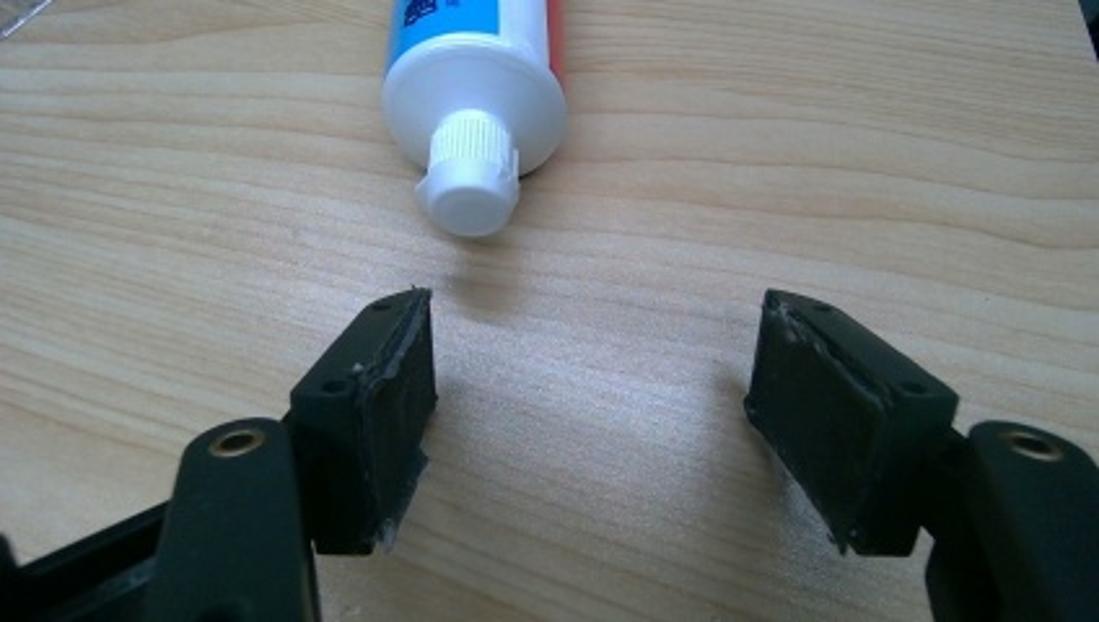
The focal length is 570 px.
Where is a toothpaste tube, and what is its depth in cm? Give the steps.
Pixel: (473, 89)
Edge pixels: (384, 117), (566, 117)
Span in the image = 566 - 384 = 182 px
Actual span ≈ 3.7 cm
Depth = focal length · actual span / span in the image = 570 · 3.7 / 182 = 11.6 cm
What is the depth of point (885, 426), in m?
0.06
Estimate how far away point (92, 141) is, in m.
0.14
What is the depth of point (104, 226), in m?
0.13
